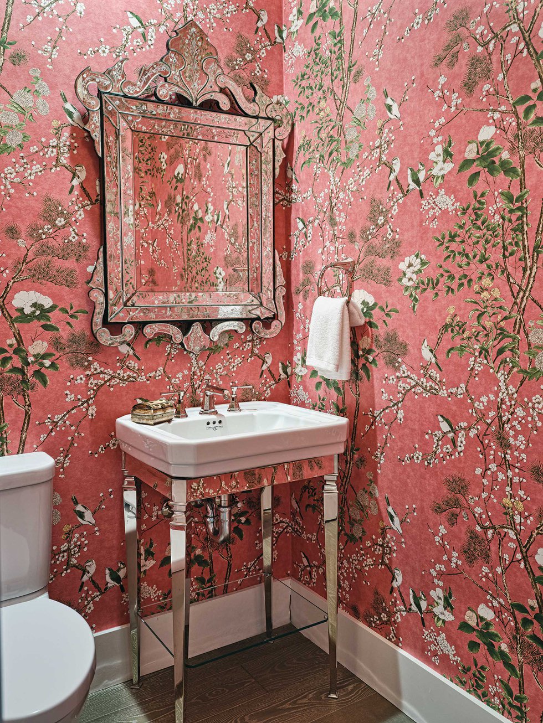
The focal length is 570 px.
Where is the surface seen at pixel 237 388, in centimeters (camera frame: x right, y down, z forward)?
(-13, 10, 223)

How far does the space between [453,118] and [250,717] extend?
1.89m

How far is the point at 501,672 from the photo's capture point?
151 cm

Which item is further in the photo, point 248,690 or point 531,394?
point 248,690

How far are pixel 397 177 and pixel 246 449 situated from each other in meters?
0.94

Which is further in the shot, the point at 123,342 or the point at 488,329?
the point at 123,342

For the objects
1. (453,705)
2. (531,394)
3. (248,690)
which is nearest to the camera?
(531,394)

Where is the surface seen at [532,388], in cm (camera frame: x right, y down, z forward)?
(63, 7, 139)

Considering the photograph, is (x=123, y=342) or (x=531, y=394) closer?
(x=531, y=394)

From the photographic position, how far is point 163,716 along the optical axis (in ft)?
5.97

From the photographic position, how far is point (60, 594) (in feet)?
6.22

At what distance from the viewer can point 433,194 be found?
163 cm

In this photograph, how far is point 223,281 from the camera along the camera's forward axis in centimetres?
214

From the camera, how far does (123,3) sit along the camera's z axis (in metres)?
1.88

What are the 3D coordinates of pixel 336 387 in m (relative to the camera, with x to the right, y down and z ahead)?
(0.24, 0.10, 2.10)

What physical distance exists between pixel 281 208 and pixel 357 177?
0.44 metres

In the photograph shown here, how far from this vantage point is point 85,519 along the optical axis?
6.34 ft

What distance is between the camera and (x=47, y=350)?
1831mm

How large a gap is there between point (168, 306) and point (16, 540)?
877 mm

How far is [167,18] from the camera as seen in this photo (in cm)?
196

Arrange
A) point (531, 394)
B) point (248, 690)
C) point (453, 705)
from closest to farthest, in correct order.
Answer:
point (531, 394)
point (453, 705)
point (248, 690)

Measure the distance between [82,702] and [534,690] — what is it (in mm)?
1078

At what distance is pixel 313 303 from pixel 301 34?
3.30ft
